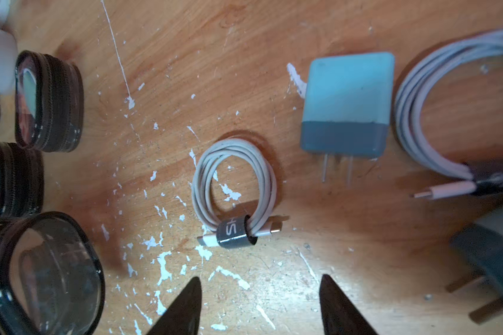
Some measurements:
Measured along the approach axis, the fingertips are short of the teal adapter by 0.042 m.
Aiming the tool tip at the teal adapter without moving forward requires 0.042 m to the right and 0.073 m up.
